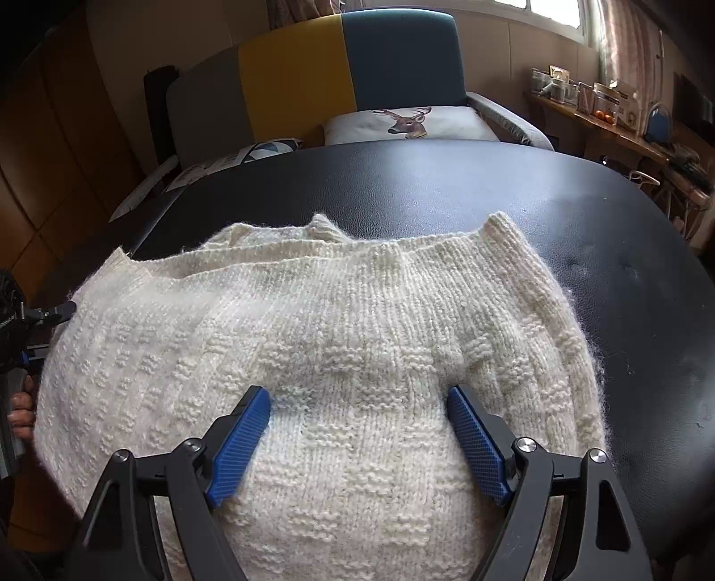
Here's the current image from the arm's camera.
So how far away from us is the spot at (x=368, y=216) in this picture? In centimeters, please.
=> 25.2 cm
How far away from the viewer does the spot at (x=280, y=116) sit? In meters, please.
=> 0.767 m
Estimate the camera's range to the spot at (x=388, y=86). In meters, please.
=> 0.673 m
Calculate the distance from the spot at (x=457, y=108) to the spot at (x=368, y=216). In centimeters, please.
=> 72.1 cm
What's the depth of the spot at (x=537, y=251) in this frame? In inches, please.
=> 7.6 in
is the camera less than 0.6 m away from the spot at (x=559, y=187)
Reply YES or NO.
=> YES
